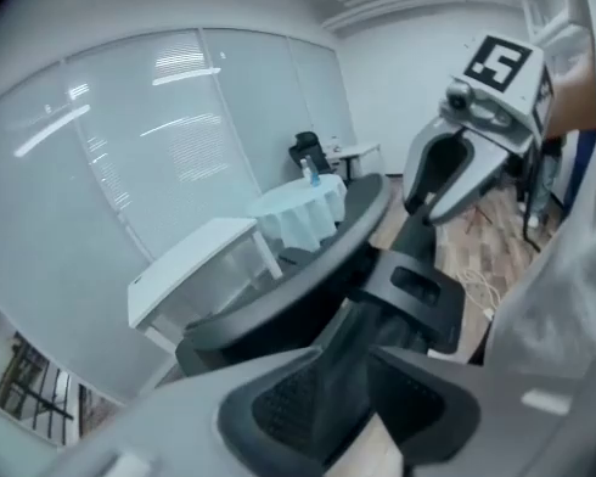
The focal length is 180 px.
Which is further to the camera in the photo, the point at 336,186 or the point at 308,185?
the point at 308,185

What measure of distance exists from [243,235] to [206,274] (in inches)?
30.36

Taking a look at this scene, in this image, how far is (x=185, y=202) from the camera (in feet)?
4.84

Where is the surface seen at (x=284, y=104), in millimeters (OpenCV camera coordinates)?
(-226, -1660, 2072)

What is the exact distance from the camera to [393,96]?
2493 millimetres

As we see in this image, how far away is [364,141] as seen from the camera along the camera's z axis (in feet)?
10.59

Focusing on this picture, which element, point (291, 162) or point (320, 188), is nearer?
point (320, 188)

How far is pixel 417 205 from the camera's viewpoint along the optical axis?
0.17 m

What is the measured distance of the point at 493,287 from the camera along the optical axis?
905 mm

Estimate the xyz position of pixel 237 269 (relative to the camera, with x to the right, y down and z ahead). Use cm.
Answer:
(-59.1, 29.3, 177.6)

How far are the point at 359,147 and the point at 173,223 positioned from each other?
104.03 inches

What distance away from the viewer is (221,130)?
161.4 centimetres

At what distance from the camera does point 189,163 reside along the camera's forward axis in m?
1.45

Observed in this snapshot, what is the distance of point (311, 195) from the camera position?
1411 millimetres

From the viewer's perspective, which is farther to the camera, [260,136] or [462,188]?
[260,136]

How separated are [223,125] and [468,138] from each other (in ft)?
6.49

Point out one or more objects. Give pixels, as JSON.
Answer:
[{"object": "black backrest strut", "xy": [366, 326]}]

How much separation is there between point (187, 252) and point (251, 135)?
136.8 centimetres
